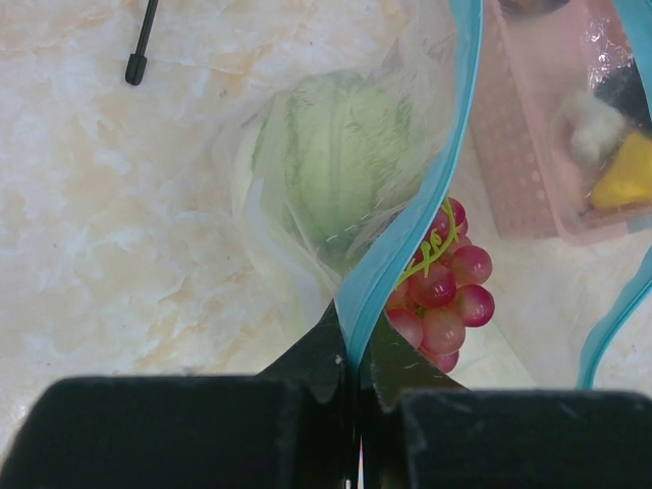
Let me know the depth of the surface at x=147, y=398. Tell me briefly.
3.4 cm from the camera.
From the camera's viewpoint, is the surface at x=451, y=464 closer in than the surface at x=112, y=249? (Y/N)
Y
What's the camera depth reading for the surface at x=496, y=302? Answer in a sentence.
Its depth is about 38.3 cm.
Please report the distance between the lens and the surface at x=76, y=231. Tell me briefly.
Roughly 32.1 cm.
